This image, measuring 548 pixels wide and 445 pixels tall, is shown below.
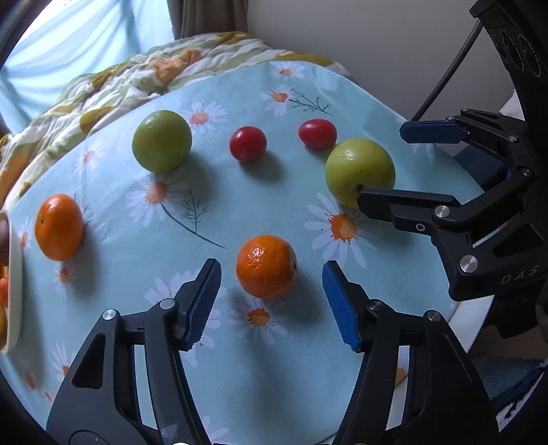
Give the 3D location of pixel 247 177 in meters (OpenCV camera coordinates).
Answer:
(-0.021, -0.027, 0.172)

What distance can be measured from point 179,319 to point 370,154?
0.472 feet

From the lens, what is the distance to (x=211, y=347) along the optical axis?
11.1 centimetres

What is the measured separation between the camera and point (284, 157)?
0.185 m

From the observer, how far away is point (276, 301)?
12.9cm

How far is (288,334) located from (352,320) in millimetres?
68

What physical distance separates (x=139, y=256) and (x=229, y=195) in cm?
8.7

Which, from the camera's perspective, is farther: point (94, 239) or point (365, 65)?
point (365, 65)

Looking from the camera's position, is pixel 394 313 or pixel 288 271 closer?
pixel 394 313

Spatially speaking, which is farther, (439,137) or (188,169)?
(188,169)

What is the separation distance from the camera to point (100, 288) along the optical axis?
0.117 m

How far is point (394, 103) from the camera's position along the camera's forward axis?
1.833 ft

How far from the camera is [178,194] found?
16.1 cm

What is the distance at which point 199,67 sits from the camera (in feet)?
1.997

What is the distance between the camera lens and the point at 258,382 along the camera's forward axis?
10.1 cm

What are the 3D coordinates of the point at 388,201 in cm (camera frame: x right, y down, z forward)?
(5.9, -0.4, 9.6)

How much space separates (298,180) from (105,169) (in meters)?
0.199
